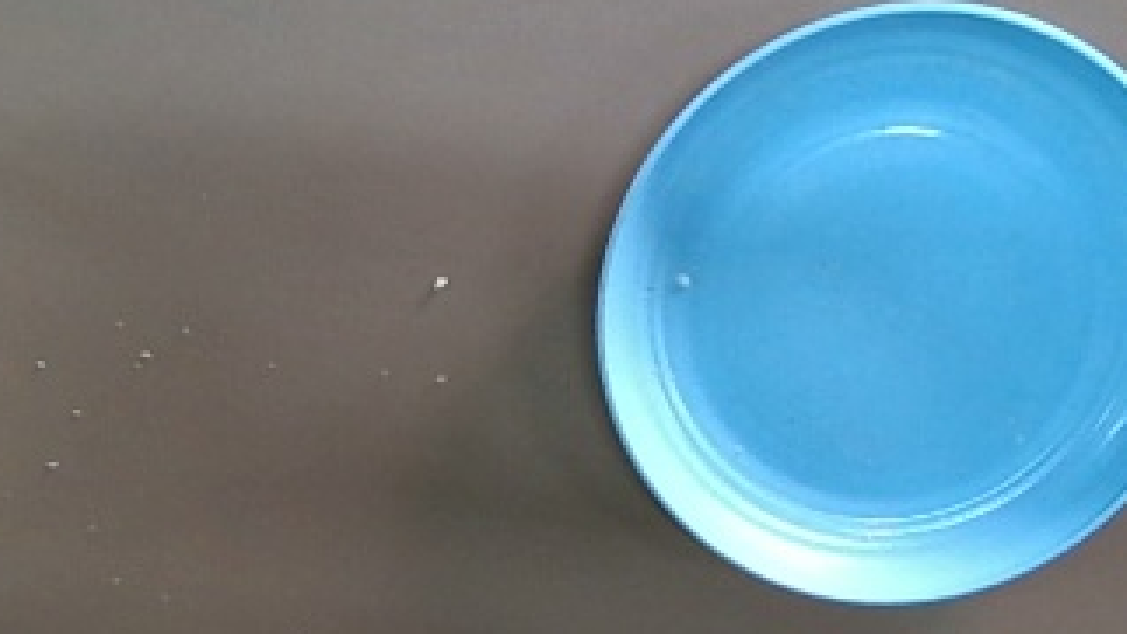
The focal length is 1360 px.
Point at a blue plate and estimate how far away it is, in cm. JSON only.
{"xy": [908, 309], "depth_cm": 45.1}
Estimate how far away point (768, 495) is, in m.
0.465
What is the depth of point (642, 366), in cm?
44.6
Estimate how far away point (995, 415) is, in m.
0.461
